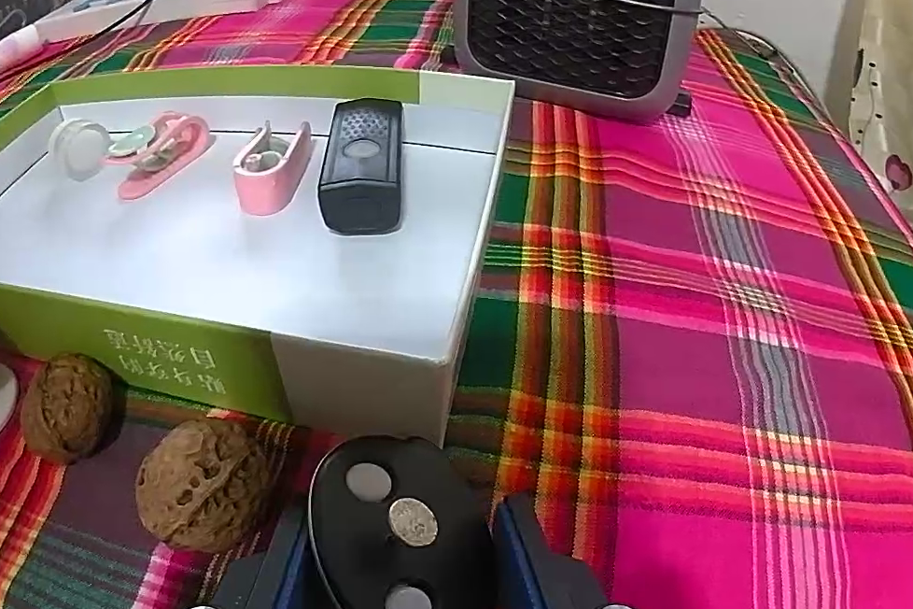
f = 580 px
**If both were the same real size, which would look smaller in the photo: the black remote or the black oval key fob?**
the black remote

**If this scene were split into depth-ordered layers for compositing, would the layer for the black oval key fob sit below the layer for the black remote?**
no

